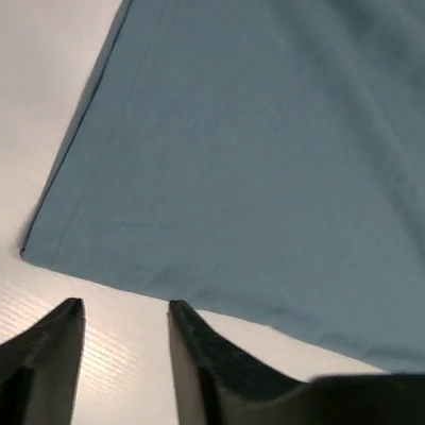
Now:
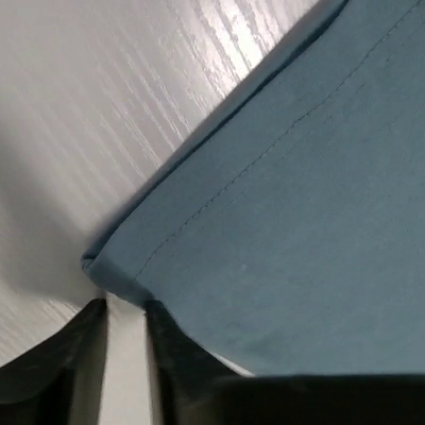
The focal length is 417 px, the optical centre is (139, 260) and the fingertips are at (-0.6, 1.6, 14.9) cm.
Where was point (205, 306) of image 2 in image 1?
[111, 261]
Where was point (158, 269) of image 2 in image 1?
[69, 244]
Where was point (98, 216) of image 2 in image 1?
[19, 224]
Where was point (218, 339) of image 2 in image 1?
[130, 281]
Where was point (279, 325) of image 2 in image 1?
[168, 260]
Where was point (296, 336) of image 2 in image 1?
[185, 264]
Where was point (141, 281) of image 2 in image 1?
[60, 255]
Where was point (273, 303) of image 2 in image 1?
[156, 246]
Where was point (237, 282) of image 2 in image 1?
[125, 239]
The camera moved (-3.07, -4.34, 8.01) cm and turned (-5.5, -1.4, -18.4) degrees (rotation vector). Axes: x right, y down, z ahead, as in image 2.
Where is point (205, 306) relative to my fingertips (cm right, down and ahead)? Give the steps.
Same point in image 1: (111, 261)
Lens distortion: small
Corrected for the turn = (111, 261) rotated by (5.5, 1.4, 18.4) degrees = (128, 214)
Parallax in y = 214 - 306 = -92 px
Pixels from centre = 214 - 260 = -46 px
Depth = (focal length * move down - pixels from centre * move ahead) / parallax = (417 * (-4.34) - (-46) * 8.01) / (-92) = (-1809.78 - (-368.46)) / (-92) = -1441.32 / (-92) = 15.7 cm
Right of the camera = (x - centre x) * depth / focal length = (205 - 139) * 15.7 / 417 = 2.5 cm
Down from the camera = (y - centre y) * depth / focal length = (306 - 260) * 15.7 / 417 = 1.7 cm
Offset = (right, down, depth) - fingertips = (2.5, 1.7, 15.7) - (-0.6, 1.6, 14.9) = (3.1, 0.1, 0.8) cm
Between the fingers? maybe
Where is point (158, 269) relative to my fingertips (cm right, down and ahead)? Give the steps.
Same point in image 1: (69, 244)
Lens distortion: small
Corrected for the turn = (69, 244) rotated by (5.5, 1.4, 18.4) degrees = (94, 185)
Parallax in y = 185 - 269 = -84 px
Pixels from centre = 185 - 260 = -75 px
Depth = (focal length * move down - pixels from centre * move ahead) / parallax = (417 * (-4.34) - (-75) * 8.01) / (-84) = (-1809.78 - (-600.75)) / (-84) = -1209.03 / (-84) = 14.4 cm
Right of the camera = (x - centre x) * depth / focal length = (158 - 139) * 14.4 / 417 = 0.7 cm
Down from the camera = (y - centre y) * depth / focal length = (269 - 260) * 14.4 / 417 = 0.3 cm
Offset = (right, down, depth) - fingertips = (0.7, 0.3, 14.4) - (-0.6, 1.6, 14.9) = (1.3, -1.3, -0.5) cm
Between the fingers? maybe
